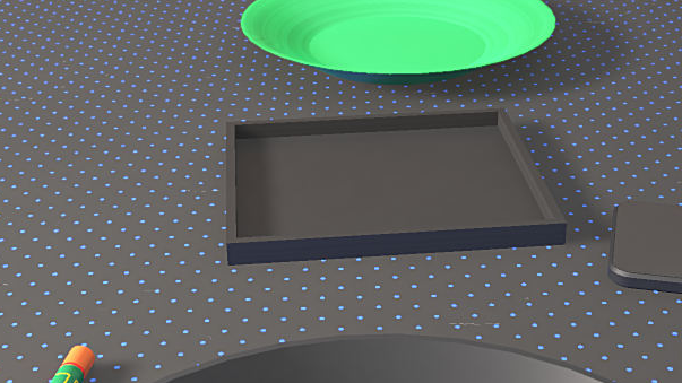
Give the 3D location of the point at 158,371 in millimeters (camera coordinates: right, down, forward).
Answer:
(-74, 73, 483)

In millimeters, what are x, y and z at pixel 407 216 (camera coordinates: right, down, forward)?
(33, 12, 590)

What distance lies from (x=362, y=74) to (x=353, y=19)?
15.0cm

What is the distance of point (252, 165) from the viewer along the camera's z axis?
2.117 feet

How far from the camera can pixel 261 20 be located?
811 mm

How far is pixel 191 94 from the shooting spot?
746 millimetres

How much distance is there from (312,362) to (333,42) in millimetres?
428

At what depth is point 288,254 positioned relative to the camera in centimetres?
55.7

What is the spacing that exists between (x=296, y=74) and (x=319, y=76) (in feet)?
0.051

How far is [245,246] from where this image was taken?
553mm

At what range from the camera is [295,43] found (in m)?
0.804

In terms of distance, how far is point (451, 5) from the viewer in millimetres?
862

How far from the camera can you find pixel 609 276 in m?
0.537

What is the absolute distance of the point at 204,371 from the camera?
16.04 inches

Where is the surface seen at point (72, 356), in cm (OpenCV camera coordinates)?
(-10.7, 6.6, 47.5)
